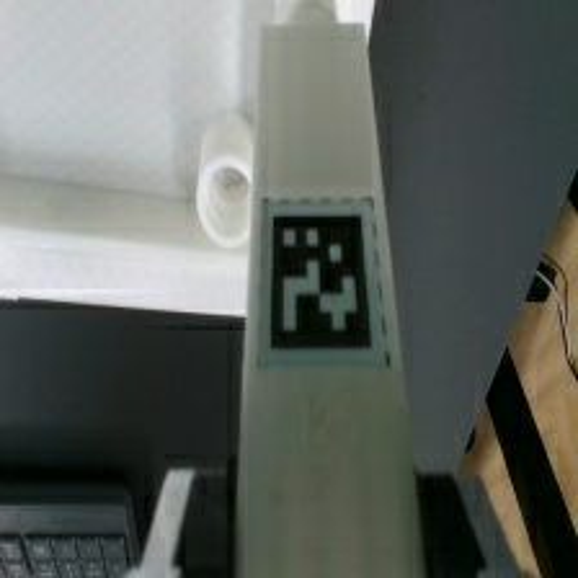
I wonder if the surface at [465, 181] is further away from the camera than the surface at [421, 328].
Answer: no
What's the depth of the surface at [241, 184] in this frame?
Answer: about 225 mm
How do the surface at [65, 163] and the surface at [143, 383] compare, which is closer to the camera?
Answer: the surface at [65, 163]
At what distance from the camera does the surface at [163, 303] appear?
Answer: about 225 mm
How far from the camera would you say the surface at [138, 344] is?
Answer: about 276 mm
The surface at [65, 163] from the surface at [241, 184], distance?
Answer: about 92 mm
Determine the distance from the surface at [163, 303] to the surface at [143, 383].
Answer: about 81 mm
